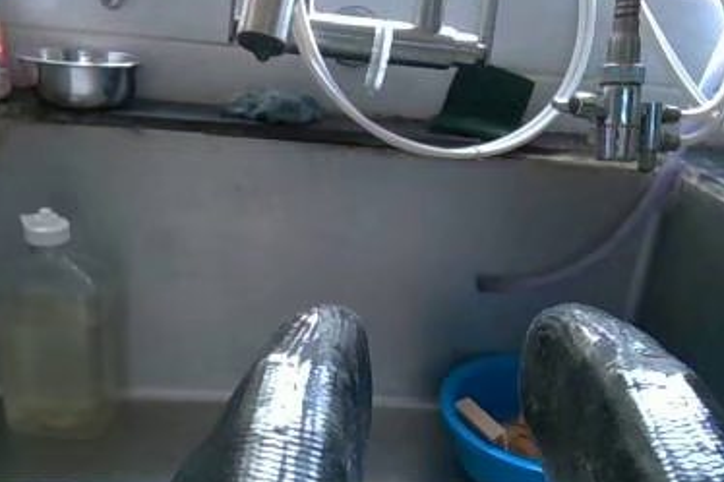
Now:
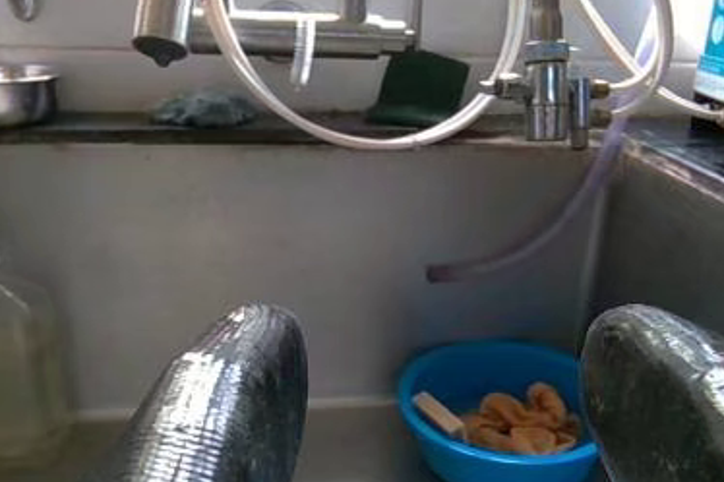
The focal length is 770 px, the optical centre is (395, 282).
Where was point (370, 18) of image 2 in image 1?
[444, 30]
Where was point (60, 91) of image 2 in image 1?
[139, 79]
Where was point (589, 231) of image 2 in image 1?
[639, 253]
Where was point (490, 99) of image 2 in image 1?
[556, 116]
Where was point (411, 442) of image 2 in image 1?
[450, 446]
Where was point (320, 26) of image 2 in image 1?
[397, 34]
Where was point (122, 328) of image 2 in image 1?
[177, 311]
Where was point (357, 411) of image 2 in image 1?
[400, 412]
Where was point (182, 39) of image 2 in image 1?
[284, 37]
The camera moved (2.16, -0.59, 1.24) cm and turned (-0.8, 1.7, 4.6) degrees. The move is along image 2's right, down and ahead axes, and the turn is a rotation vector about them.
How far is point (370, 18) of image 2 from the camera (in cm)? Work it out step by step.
Same point in image 1: (444, 30)
Lens distortion: small
With the camera's turn undone = (444, 30) rotated by (0.8, -1.7, -4.6) degrees = (400, 16)
Parallax in x = 400 - 370 = 30 px
Pixels from centre = 400 - 395 = 5 px
Depth = (focal length · move right - pixels from centre · move ahead) / parallax = (770 · 2.16 - 5 · 1.24) / 30 = (1663.2 - 6.2) / 30 = 1657 / 30 = 55.2 cm
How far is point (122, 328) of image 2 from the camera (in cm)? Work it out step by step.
Same point in image 1: (177, 311)
Lens distortion: small
With the camera's turn undone = (177, 311) rotated by (0.8, -1.7, -4.6) degrees = (155, 319)
Parallax in x = 155 - 122 = 33 px
Pixels from centre = 155 - 395 = -240 px
Depth = (focal length · move right - pixels from centre · move ahead) / parallax = (770 · 2.16 - (-240) · 1.24) / 33 = (1663.2 - (-297.6)) / 33 = 1960.8 / 33 = 59.4 cm
